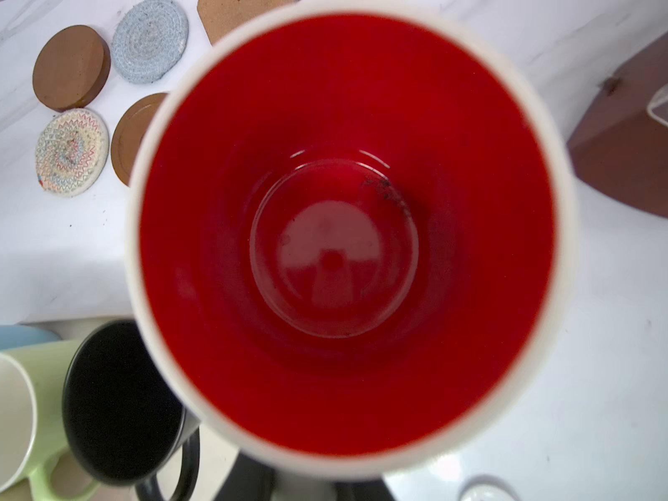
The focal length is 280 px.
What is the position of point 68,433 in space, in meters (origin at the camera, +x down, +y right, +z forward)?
(0.106, -0.165, 0.160)

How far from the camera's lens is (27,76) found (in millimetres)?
325

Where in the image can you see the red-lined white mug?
(342, 243)

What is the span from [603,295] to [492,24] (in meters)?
0.24

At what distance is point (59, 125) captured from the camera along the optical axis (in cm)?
30.1

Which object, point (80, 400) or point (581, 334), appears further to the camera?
point (581, 334)

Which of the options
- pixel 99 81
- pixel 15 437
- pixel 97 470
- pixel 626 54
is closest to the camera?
pixel 97 470

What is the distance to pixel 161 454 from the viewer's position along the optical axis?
0.17 m

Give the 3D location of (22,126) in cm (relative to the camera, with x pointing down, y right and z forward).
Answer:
(-15.0, -40.6, 31.5)

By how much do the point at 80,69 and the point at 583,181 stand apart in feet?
1.78

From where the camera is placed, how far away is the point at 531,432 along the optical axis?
0.24 meters

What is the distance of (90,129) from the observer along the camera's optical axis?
0.30m

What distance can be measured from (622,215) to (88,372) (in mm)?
417

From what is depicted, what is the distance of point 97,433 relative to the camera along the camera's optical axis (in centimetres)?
17.2

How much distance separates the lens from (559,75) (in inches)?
10.69

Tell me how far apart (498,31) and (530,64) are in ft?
0.14

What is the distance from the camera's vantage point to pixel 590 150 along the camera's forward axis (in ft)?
0.78

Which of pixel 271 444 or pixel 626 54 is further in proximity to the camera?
pixel 626 54
